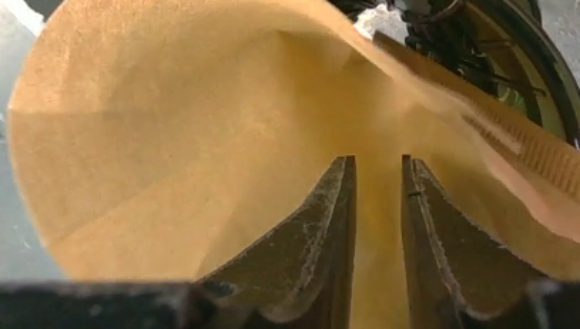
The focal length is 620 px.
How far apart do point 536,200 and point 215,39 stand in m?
0.075

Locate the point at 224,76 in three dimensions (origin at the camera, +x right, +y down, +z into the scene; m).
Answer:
(-0.015, -0.021, 0.147)

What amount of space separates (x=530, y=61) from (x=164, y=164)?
84 millimetres

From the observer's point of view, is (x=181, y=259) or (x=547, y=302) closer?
(x=547, y=302)

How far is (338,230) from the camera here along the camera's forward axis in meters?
0.102

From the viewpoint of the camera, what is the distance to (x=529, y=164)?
0.107 meters

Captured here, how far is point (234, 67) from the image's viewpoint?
0.148 m

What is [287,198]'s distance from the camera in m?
0.157

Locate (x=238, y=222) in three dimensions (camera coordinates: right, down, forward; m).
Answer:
(-0.011, 0.013, 0.152)

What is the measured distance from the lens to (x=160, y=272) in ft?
0.474

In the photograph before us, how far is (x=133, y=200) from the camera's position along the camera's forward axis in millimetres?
144

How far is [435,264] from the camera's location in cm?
8.3

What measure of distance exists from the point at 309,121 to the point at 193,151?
0.031 meters

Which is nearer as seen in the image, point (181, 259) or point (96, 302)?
point (96, 302)

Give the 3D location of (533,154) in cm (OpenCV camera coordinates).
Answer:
(4.4, -0.2, 10.7)

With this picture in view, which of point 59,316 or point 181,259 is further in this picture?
point 181,259

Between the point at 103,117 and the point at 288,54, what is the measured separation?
4.7cm

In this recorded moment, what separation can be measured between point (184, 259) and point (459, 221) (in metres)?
0.071

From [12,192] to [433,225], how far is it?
17.05 inches

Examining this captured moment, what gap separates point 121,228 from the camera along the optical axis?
0.143m

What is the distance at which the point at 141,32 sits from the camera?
12.0 cm
